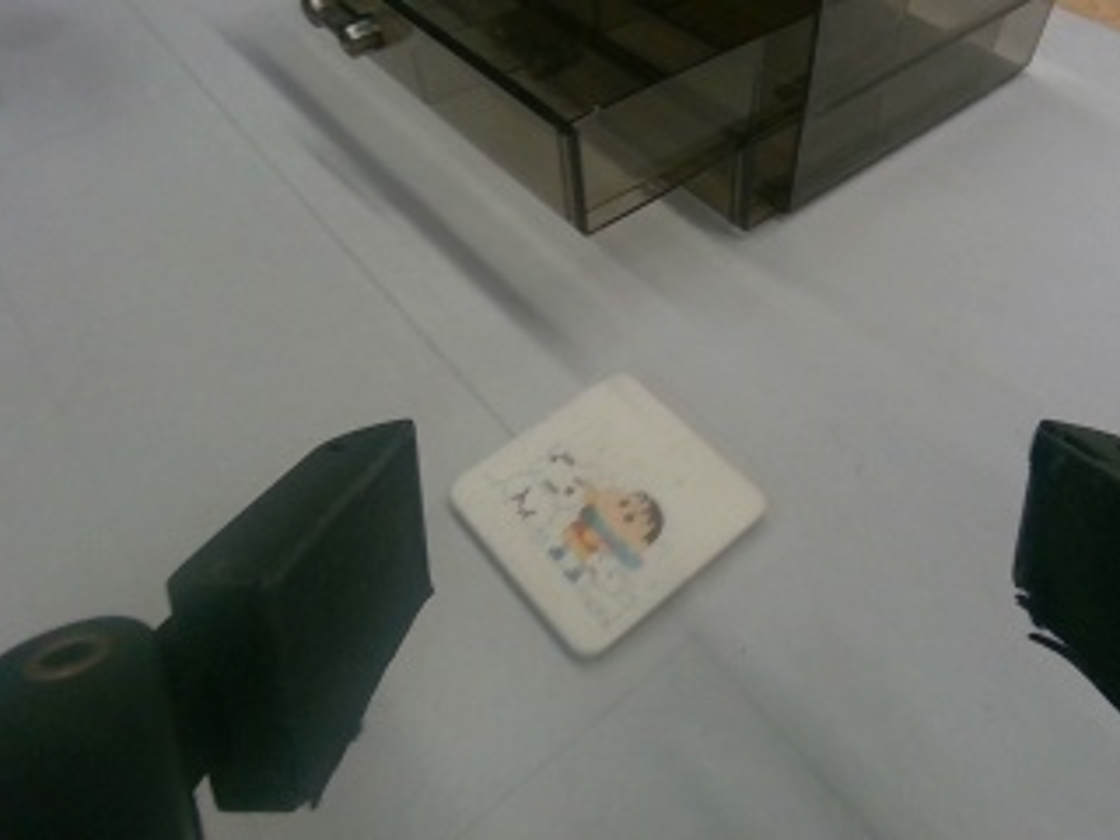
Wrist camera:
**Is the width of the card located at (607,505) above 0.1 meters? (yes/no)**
no

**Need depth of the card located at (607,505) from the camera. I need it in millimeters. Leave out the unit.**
181

